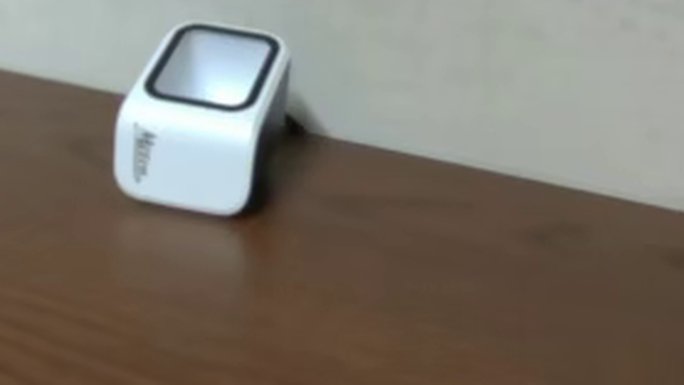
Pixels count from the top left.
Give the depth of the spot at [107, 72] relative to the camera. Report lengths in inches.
26.2 in
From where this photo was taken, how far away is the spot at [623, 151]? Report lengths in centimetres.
57.8 cm
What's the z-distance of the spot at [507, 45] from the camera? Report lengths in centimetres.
56.9 cm
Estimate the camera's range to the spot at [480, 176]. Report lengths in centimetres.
59.9 cm
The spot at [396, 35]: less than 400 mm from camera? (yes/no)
no
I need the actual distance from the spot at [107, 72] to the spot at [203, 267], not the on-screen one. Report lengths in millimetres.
279 mm
